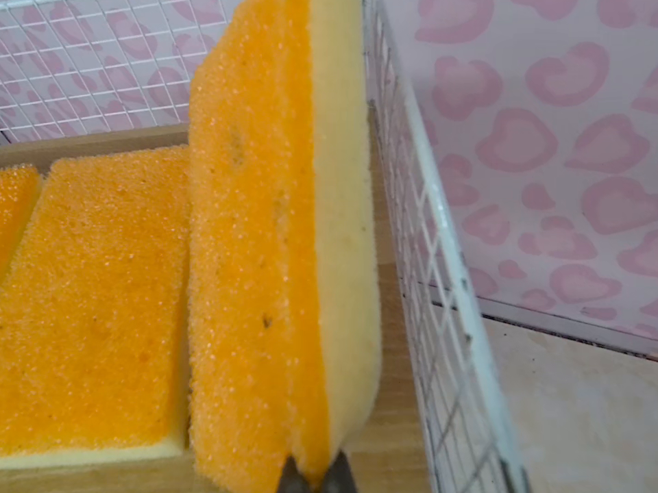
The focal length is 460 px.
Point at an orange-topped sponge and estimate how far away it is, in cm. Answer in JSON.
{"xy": [70, 391], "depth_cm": 14.0}
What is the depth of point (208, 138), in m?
0.139
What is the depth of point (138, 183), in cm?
18.9
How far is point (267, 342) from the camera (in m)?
0.096
